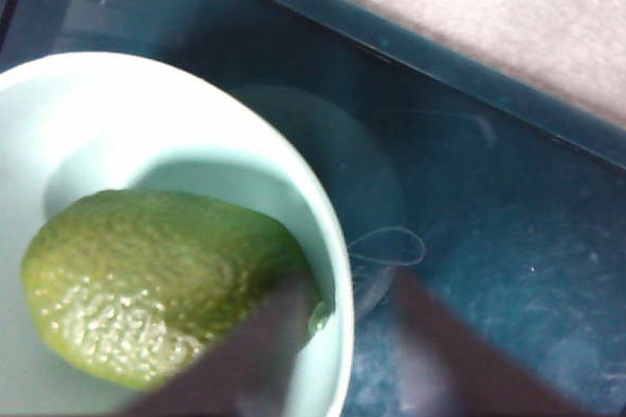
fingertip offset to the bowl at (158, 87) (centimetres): 4.7 left, then 4.8 up, then 1.4 forward
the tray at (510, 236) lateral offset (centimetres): 5.0 right
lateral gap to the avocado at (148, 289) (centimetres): 4.7 left
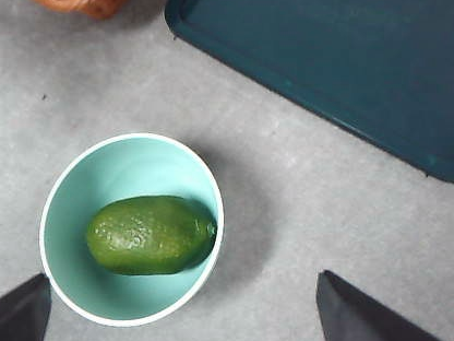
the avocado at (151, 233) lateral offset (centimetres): 2.0 left
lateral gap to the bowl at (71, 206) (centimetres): 7.6 left
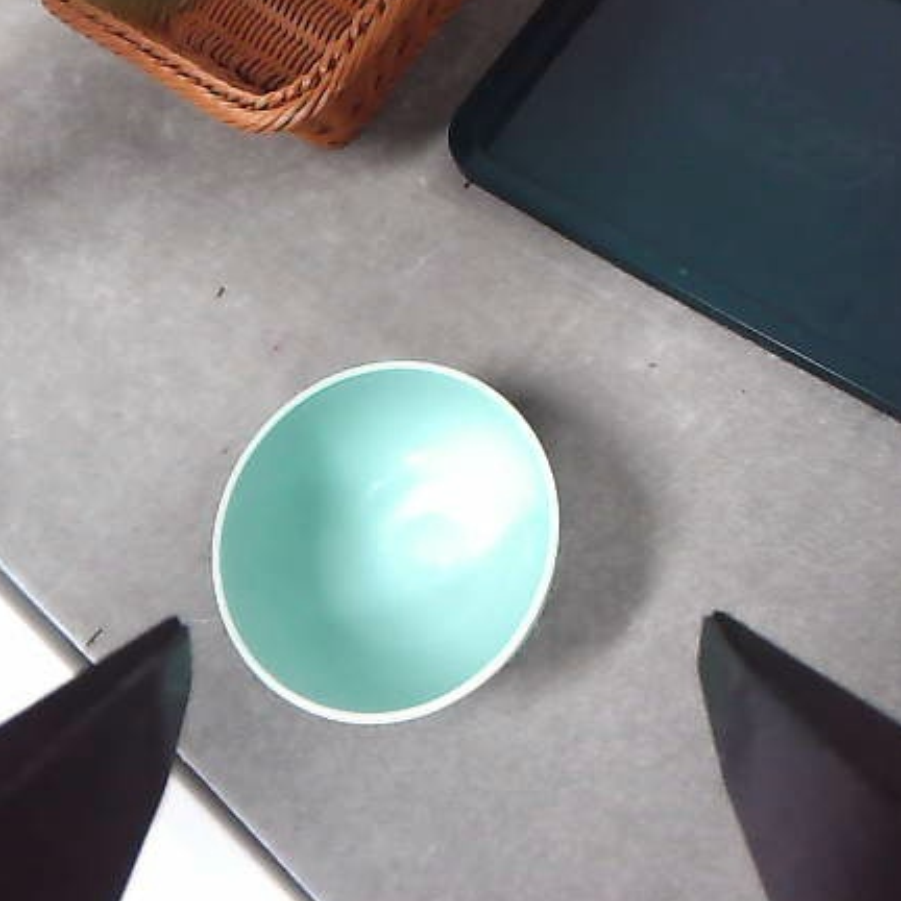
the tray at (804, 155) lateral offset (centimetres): 14.0 right
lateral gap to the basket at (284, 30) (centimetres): 7.8 left
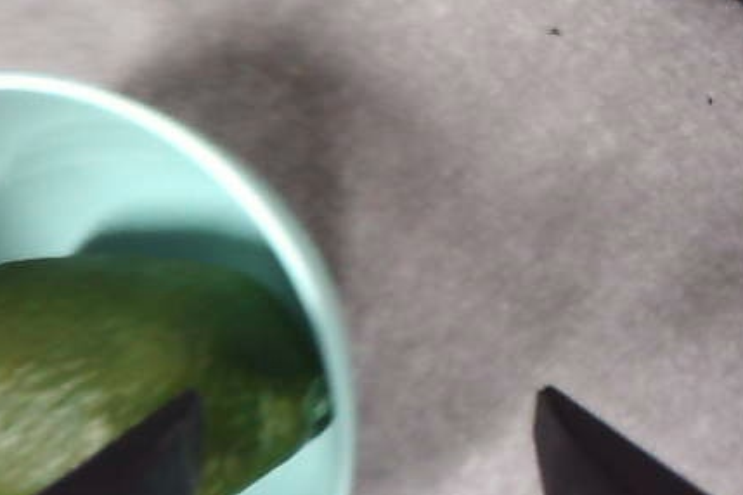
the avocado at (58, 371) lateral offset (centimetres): 5.5 left
